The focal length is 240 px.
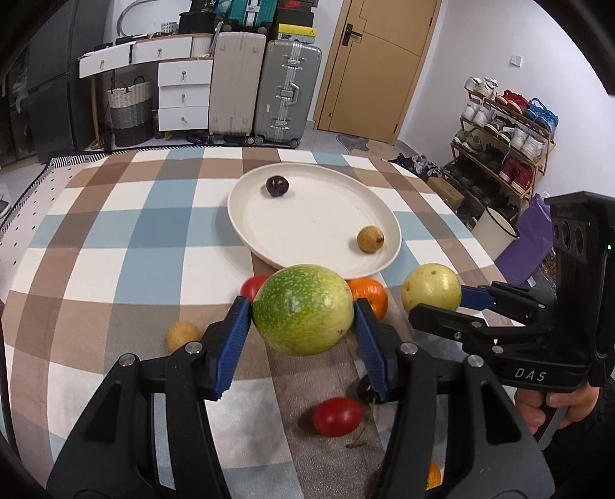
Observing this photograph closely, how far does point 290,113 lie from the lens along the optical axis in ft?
4.452

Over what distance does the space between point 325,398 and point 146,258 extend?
19.7cm

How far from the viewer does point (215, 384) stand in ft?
0.212

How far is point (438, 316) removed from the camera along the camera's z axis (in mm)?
129

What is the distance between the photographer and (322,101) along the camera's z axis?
180.1 centimetres

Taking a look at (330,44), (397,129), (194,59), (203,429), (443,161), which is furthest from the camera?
(397,129)

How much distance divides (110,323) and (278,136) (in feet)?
4.977

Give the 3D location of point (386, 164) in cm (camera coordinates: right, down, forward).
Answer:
(18.7, -16.5, 47.6)

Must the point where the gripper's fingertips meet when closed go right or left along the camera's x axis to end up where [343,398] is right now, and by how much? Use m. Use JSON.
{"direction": "right", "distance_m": 0.027}

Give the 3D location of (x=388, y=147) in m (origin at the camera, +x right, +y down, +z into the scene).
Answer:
(0.878, -0.933, 2.129)

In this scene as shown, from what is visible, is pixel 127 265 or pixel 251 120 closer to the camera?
pixel 127 265

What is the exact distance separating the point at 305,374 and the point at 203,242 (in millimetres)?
154

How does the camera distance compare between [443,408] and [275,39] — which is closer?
[443,408]

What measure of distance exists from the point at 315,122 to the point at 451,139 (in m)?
1.218

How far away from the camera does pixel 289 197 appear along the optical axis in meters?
0.296

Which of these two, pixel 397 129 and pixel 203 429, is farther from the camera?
pixel 397 129

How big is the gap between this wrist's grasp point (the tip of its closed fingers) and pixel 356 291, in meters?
0.060

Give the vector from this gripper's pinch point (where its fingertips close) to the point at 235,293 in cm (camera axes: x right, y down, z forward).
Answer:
(-5.5, 1.0, 5.8)

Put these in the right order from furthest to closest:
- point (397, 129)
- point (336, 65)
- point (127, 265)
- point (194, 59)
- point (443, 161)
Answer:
1. point (397, 129)
2. point (443, 161)
3. point (336, 65)
4. point (194, 59)
5. point (127, 265)

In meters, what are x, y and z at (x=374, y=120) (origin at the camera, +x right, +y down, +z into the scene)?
(0.721, -1.169, 2.024)

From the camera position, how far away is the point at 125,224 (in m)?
0.211

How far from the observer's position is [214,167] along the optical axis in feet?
1.059

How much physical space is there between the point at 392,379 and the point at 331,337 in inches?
1.44

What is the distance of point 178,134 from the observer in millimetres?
1375

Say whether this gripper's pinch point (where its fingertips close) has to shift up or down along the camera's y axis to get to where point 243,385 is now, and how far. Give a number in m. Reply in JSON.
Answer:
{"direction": "down", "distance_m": 0.065}

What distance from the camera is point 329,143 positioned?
1.787 meters

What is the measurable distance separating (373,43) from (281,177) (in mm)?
2080
